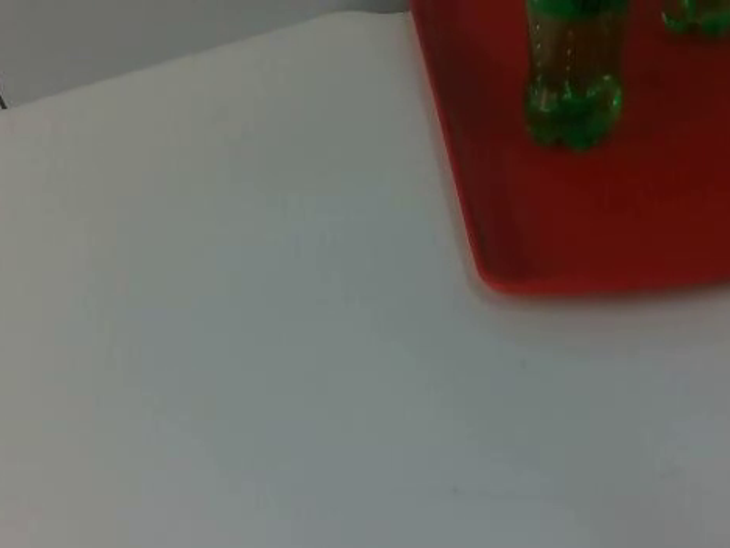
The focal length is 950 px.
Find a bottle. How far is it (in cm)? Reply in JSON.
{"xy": [575, 31], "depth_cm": 54.4}
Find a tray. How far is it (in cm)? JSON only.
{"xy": [727, 176], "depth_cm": 57.6}
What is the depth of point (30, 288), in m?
0.598
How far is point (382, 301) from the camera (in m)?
0.554
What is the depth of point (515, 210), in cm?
58.2
